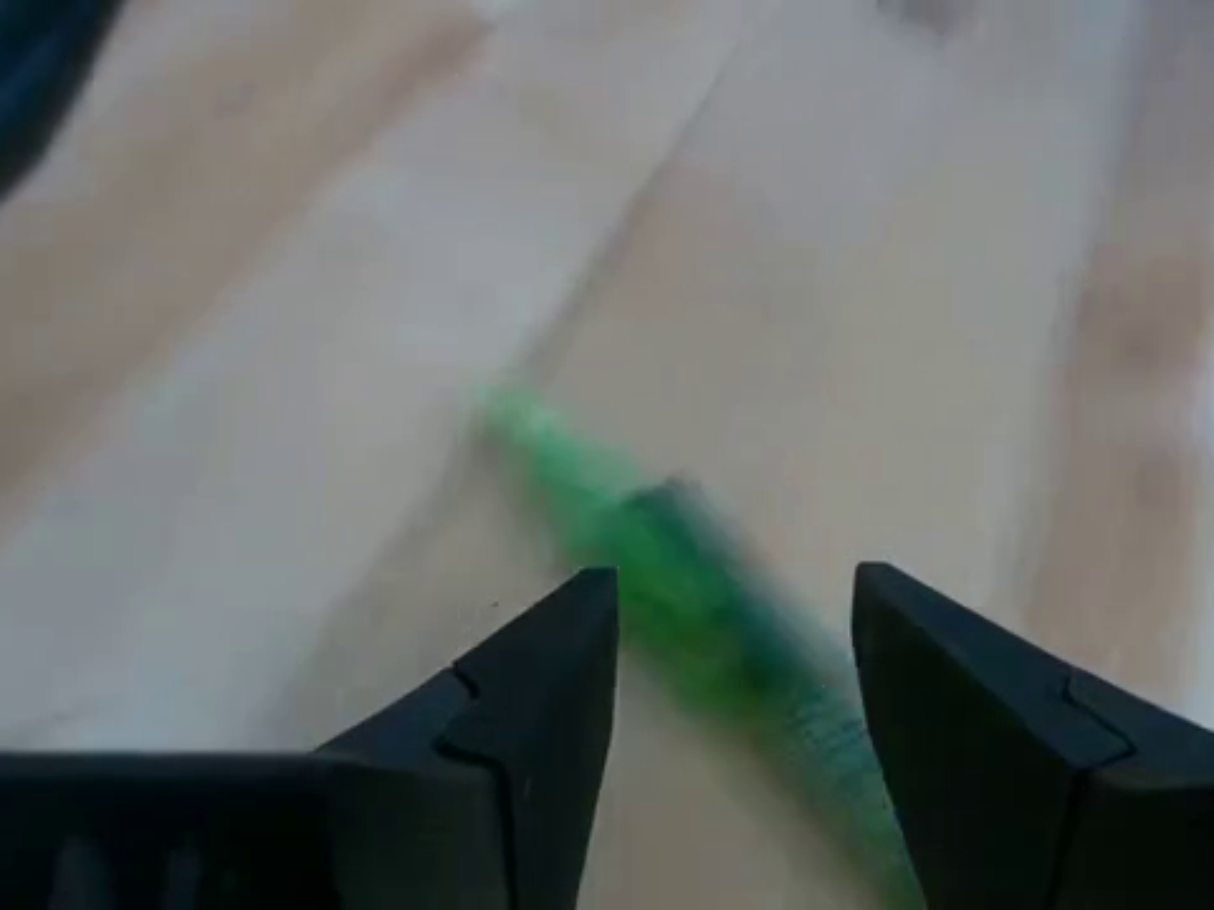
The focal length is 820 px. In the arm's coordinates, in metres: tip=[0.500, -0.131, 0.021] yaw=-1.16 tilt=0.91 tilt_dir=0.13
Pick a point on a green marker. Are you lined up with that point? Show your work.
Green marker: at (747, 666)
Going straight down, the gripper lands at: (698, 638)
Gap right in the picture ≈ 0.007 m
Gap up in the picture ≈ -0.003 m
Picture right, in the arm's axes = (cos(yaw), sin(yaw)) = (cos(-1.16), sin(-1.16)) = (0.399, -0.917)
Picture up, in the arm's axes = (-sin(yaw), cos(yaw)) = (0.917, 0.399)
Move = gap right · picture right + gap up · picture up = 0.007 · (0.399, -0.917) + (-0.003) · (0.917, 0.399) = (0.000, -0.008) m
Goal = tip + move = (0.500, -0.131) + (0.000, -0.008) = (0.500, -0.139) m
Distance to move = √(0.000² + (-0.008)²) = 0.008 m
Lined up (within 0.02 m)? 0.008 < 0.02, so yes
